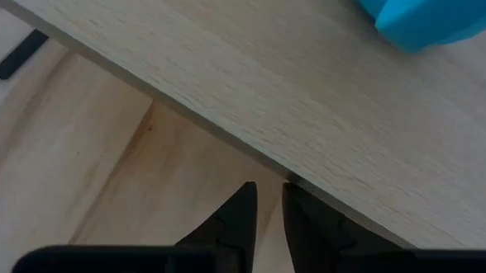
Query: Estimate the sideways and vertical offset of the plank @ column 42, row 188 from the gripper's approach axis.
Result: left by 16.6 centimeters and down by 4.0 centimeters
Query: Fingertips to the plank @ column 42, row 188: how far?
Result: about 19.0 centimeters
